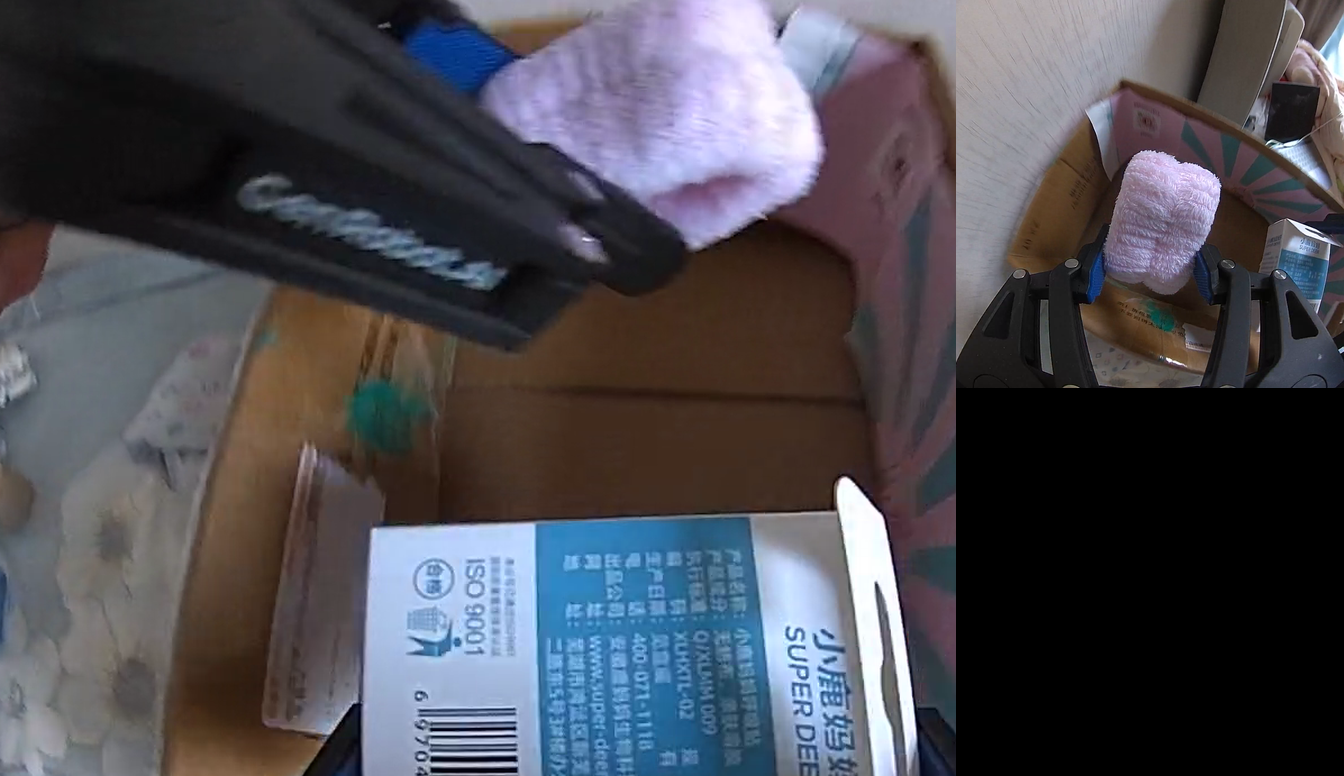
<question>Which object has the greater depth, the spot at 512,605 or the spot at 599,303?</question>
<answer>the spot at 599,303</answer>
<question>The spot at 96,723 and the floral sheet seen at 79,575: which of them is farther from the lens?</question>
<answer>the floral sheet seen at 79,575</answer>
<question>At what distance from the camera does the spot at 665,634 appear?</question>
<answer>9.0cm</answer>
<question>Need to know the nearer one: the spot at 74,536 or the spot at 840,399.</question>
<answer>the spot at 840,399</answer>
<question>If I'm looking through this camera, how far away is the spot at 814,72?</question>
<answer>17.8cm</answer>
